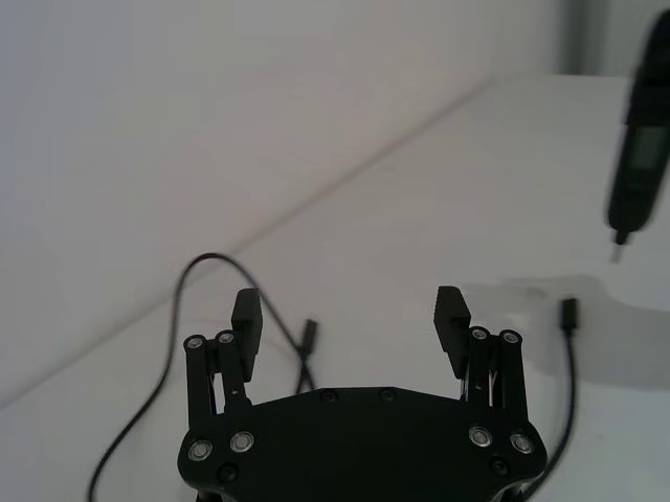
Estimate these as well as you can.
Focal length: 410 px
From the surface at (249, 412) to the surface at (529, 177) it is 0.436 m.
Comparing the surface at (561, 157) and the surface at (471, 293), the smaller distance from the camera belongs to the surface at (471, 293).
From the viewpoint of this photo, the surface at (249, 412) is 0.105 m away.
